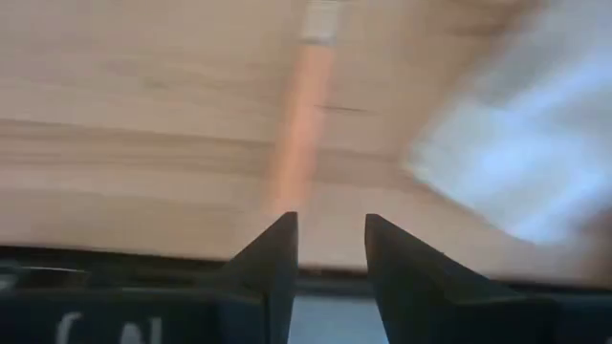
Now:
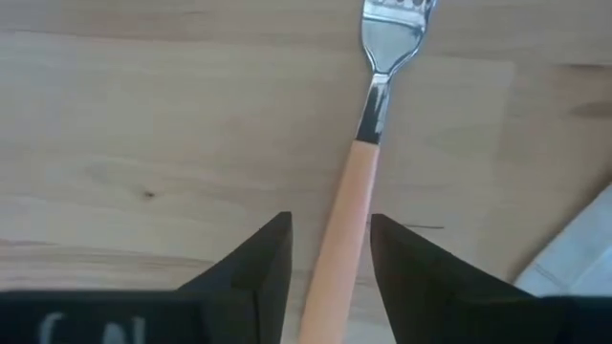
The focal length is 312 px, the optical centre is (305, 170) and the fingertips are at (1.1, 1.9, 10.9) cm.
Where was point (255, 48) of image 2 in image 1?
out of view
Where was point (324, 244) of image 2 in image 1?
[285, 127]
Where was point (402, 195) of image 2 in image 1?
[336, 84]
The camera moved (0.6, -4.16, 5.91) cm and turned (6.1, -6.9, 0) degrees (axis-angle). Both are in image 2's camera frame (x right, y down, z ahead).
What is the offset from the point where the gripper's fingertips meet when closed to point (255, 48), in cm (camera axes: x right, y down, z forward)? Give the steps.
In image 1: out of view, so can't triangulate
Depth by eye ~ 12.2 cm
Right of the camera = (x - centre x) * depth / focal length = (255 - 305) * 12.2 / 312 = -2.0 cm
Down from the camera = (y - centre y) * depth / focal length = (48 - 170) * 12.2 / 312 = -4.8 cm
Offset = (right, down, depth) - fingertips = (-2.0, -4.8, 12.2) - (1.1, 1.9, 10.9) = (-3.1, -6.7, 1.3) cm
Between the fingers? no
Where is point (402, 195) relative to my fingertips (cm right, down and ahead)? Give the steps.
In image 1: (336, 84)
Lens distortion: small
With the camera's turn undone = (336, 84) rotated by (-6.1, 6.9, 0) degrees = (373, 118)
Shift in y = 118 - 195 = -77 px
Pixels from centre = 118 - 170 = -52 px
Depth = (focal length * move down - pixels from centre * move ahead) / shift = (312 * (-4.16) - (-52) * 5.91) / (-77) = (-1297.92 - (-307.32)) / (-77) = -990.6 / (-77) = 12.9 cm
Right of the camera = (x - centre x) * depth / focal length = (402 - 305) * 12.9 / 312 = 4.0 cm
Down from the camera = (y - centre y) * depth / focal length = (195 - 170) * 12.9 / 312 = 1.0 cm
Offset = (right, down, depth) - fingertips = (4.0, 1.0, 12.9) - (1.1, 1.9, 10.9) = (2.9, -0.9, 2.0) cm
Between the fingers? no
